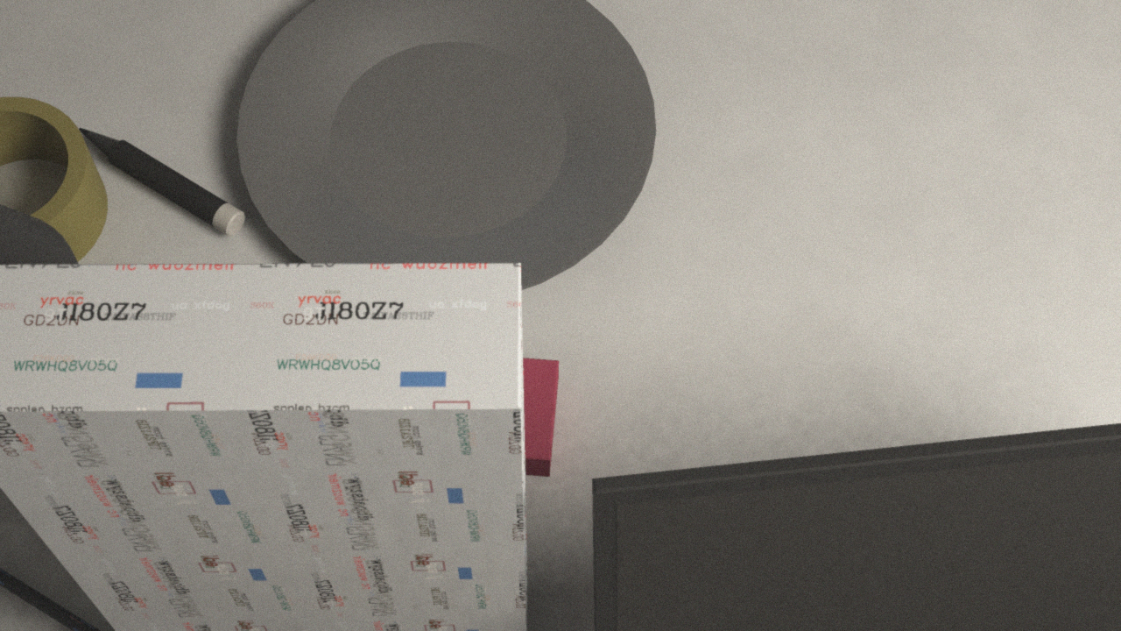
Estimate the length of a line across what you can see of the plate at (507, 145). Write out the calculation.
Real size ≈ 24.0 cm
Opposite edges: (237, 145), (653, 145)
Size in the image = 653 - 237 = 416 px
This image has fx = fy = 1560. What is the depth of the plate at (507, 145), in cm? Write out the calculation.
Depth = focal length · real size / size in the image = 1560 · 24.0 / 416 = 90.0 cm
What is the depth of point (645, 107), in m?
0.914
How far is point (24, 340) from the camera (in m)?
0.511
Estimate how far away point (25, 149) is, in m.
0.905
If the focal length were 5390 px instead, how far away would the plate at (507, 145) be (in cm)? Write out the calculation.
Depth = focal length · real size / size in the image = 5390 · 24.0 / 416 = 311.0 cm
